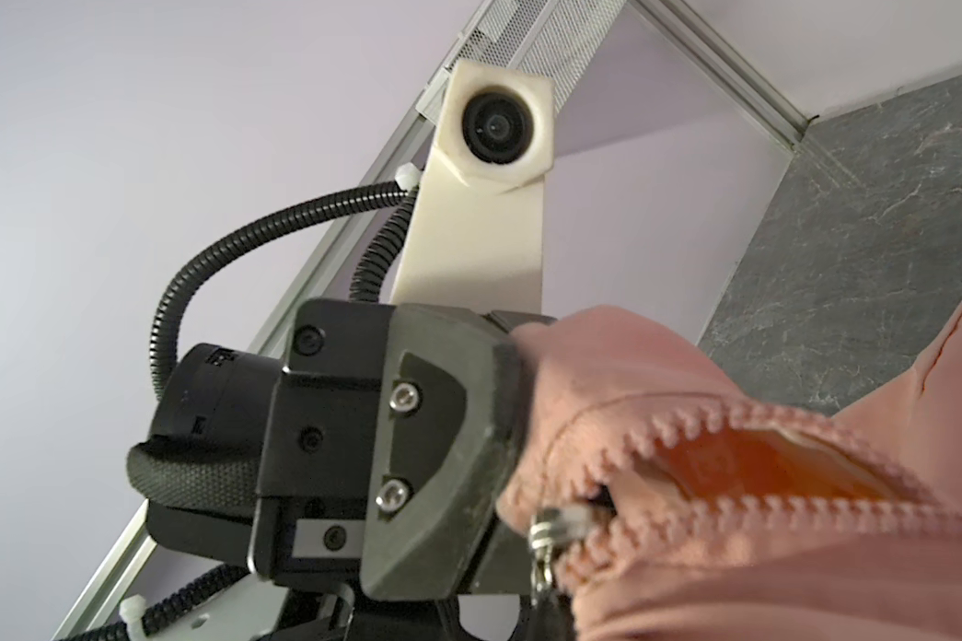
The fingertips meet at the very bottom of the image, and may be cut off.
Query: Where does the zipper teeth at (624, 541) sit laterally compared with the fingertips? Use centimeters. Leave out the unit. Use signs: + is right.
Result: 0.8
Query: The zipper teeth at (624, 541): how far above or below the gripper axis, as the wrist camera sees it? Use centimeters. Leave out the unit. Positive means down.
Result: -1.8
